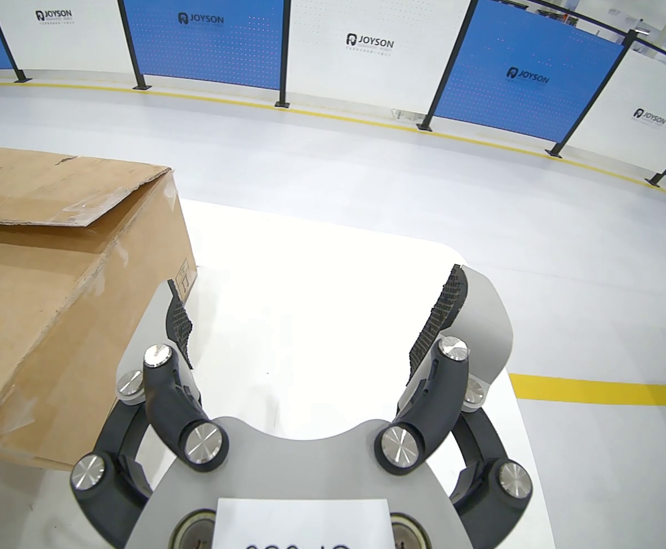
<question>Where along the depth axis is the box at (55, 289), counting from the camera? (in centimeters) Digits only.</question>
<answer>14.8</answer>
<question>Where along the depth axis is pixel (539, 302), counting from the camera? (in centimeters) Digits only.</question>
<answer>130.8</answer>
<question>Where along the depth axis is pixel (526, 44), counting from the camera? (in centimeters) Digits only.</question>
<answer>207.6</answer>
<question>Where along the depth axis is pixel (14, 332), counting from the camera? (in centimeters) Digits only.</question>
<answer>12.7</answer>
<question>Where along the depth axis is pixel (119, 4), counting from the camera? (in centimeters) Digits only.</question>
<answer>185.0</answer>
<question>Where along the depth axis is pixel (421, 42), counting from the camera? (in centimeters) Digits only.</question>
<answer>213.3</answer>
